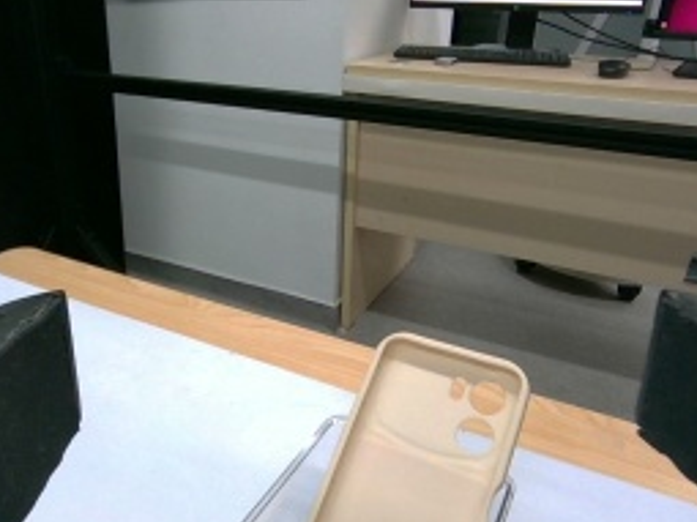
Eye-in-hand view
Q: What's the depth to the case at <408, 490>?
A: roughly 29.0 centimetres
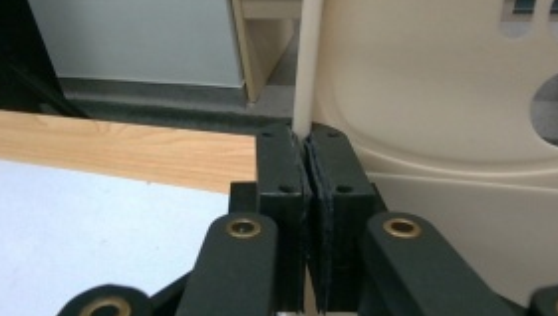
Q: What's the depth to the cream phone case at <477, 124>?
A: roughly 12.8 centimetres
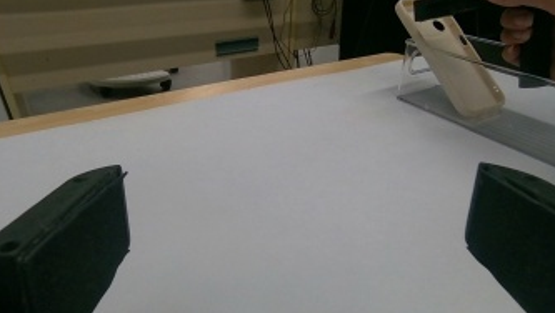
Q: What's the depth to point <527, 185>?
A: roughly 8.6 centimetres
